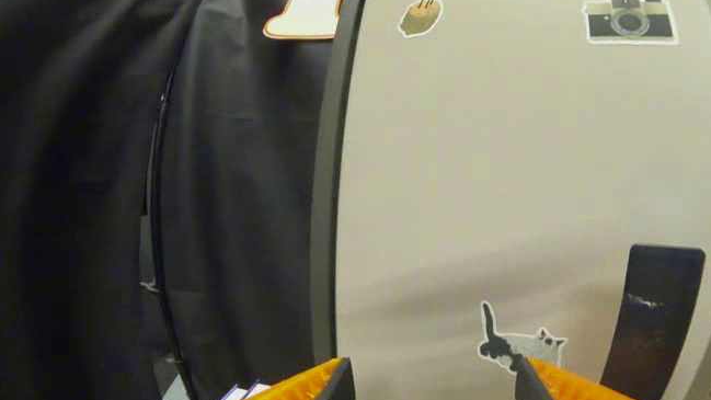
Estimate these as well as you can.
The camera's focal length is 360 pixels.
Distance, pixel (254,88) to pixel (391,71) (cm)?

roughly 49.7 cm

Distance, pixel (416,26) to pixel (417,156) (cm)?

roughly 11.0 cm

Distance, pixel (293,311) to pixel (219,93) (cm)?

roughly 51.3 cm

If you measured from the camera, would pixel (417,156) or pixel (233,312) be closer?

pixel (417,156)

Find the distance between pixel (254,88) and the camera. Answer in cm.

roughly 64.8 cm

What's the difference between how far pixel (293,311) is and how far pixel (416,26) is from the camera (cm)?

roughly 44.5 cm

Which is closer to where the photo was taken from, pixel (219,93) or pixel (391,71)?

pixel (391,71)

